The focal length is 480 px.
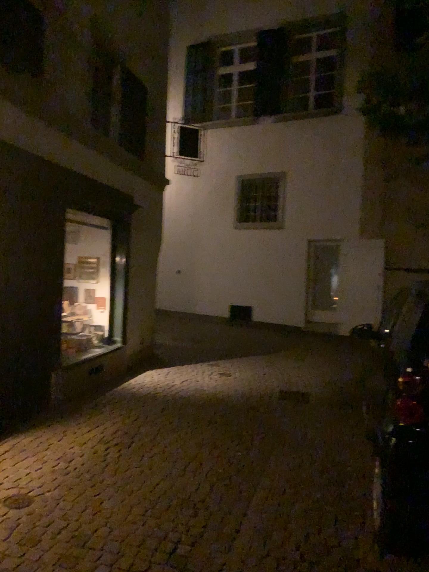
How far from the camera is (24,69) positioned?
4.06 m

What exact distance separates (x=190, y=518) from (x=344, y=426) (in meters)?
2.21

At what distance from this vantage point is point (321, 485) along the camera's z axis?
3.46 meters

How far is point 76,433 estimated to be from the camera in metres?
4.09

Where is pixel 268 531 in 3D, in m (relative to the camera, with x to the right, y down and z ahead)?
(0.32, 1.49, 2.83)

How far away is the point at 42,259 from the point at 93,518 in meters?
2.53

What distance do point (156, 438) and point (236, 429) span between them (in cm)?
79

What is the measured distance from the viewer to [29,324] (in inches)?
170

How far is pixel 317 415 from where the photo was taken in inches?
193

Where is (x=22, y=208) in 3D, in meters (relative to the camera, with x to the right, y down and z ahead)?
(-1.64, -0.62, 4.08)

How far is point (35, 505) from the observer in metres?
2.92

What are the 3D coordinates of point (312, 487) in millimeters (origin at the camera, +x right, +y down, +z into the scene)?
(713, 1490, 3424)

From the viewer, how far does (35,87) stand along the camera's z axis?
4.12 metres

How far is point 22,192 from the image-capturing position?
4039 mm

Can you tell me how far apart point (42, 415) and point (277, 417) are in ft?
7.47

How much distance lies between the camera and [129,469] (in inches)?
138
